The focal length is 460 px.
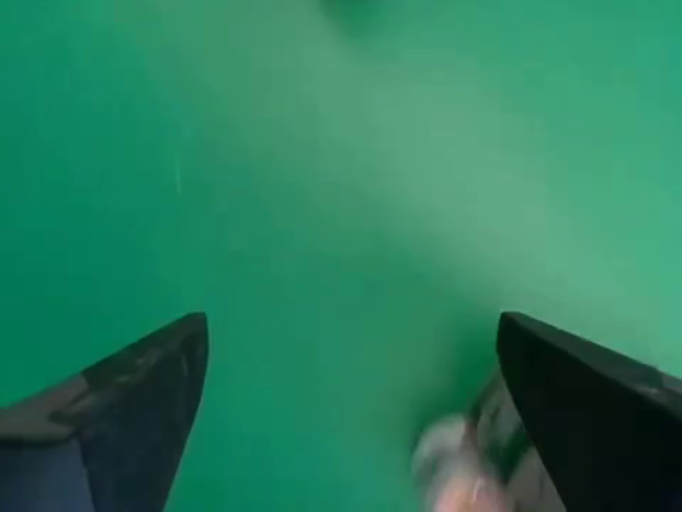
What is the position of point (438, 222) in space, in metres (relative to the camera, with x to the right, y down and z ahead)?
(0.053, -0.018, 0.257)

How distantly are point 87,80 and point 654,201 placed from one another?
329 millimetres

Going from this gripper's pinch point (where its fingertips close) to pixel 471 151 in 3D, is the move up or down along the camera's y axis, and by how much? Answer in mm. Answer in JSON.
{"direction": "up", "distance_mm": 75}

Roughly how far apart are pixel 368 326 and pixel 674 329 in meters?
0.16

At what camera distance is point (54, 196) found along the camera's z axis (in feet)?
0.92

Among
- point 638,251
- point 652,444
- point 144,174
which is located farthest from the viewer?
point 144,174

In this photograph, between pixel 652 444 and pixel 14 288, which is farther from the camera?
pixel 14 288

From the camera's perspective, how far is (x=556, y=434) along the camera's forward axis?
0.09 m

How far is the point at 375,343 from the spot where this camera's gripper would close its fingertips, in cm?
15.6

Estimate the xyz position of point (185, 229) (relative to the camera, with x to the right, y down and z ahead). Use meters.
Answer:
(-0.093, -0.016, 0.272)

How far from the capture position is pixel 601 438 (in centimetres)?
7.7

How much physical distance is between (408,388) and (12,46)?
321 millimetres

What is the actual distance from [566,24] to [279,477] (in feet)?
0.97

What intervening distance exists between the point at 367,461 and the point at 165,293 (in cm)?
15.4

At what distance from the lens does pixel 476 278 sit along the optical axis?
0.26 m

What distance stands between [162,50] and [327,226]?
14.5 centimetres

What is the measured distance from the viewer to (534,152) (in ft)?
0.82

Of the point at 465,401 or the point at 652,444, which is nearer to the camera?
the point at 652,444

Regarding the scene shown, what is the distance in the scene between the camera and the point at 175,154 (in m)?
0.27

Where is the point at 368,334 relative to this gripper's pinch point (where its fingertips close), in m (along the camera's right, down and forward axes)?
(0.010, 0.026, 0.152)

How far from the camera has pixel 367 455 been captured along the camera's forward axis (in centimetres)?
26.3

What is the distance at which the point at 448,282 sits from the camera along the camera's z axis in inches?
10.11

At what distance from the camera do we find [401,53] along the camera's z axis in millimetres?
256

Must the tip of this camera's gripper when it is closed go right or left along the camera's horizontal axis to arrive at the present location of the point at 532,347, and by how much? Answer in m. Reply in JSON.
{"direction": "right", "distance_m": 0.033}

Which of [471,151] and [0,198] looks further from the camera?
[0,198]

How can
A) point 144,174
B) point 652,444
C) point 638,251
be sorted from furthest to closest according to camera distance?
1. point 144,174
2. point 638,251
3. point 652,444

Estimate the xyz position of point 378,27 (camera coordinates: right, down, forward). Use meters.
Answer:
(0.021, -0.127, 0.257)
